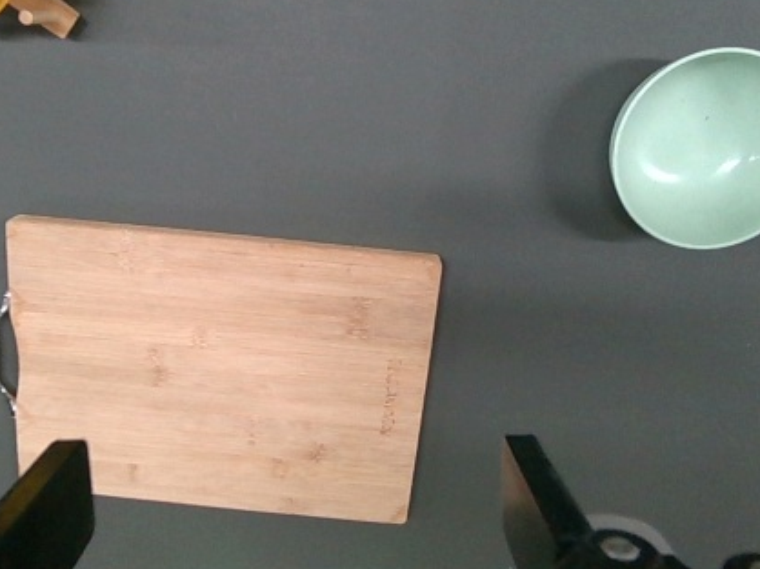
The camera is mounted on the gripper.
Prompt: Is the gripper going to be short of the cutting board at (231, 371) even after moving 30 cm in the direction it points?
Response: yes

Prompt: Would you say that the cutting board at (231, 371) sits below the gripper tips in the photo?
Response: No.

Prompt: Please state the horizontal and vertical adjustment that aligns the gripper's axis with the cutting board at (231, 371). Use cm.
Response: It's 7.8 cm to the left and 9.3 cm down.

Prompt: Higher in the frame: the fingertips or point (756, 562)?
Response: In the frame, the fingertips appear higher than point (756, 562).

